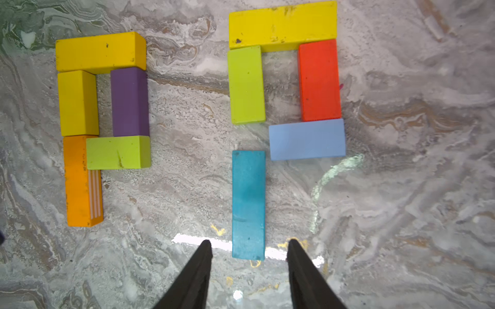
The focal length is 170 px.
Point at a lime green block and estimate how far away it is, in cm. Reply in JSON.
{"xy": [246, 84], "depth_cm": 15.0}
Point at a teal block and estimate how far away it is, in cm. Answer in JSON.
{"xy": [248, 203], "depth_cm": 15.3}
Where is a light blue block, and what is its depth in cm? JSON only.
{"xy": [307, 139], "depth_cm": 14.4}
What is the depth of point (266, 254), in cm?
16.6
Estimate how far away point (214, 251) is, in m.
0.173
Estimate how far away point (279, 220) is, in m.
0.164
